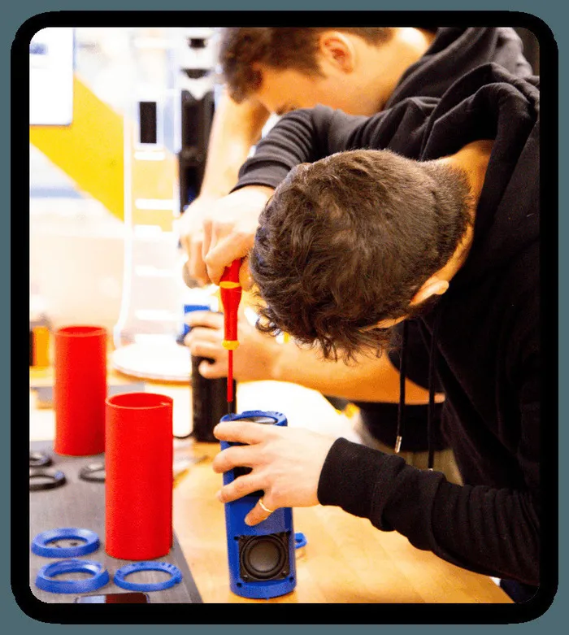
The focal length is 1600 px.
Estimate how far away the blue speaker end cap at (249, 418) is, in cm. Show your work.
Edges: (223, 417), (287, 422)
Real span ≈ 6.4 cm
Apparent span = √((287 − 223)² + (422 − 417)²) = 64 px
Distance = focal length × real span ÷ apparent span = 1600 × 6.4 ÷ 64 = 160.0 cm
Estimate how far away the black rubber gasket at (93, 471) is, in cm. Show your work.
Edges: (78, 473), (105, 473)
Real span ≈ 3.0 cm
Apparent span = 105 − 78 = 27 px
Distance = focal length × real span ÷ apparent span = 1600 × 3.0 ÷ 27 = 177.8 cm
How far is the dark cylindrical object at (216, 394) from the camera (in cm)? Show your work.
Edges: (210, 359), (211, 443)
Real span ≈ 9.8 cm
Apparent span = √((211 − 210)² + (443 − 359)²) = 84 px
Distance = focal length × real span ÷ apparent span = 1600 × 9.8 ÷ 84 = 186.7 cm
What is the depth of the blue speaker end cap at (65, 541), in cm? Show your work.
Edges: (31, 543), (99, 543)
Real span ≈ 7.1 cm
Apparent span = 99 − 31 = 68 px
Distance = focal length × real span ÷ apparent span = 1600 × 7.1 ÷ 68 = 167.1 cm
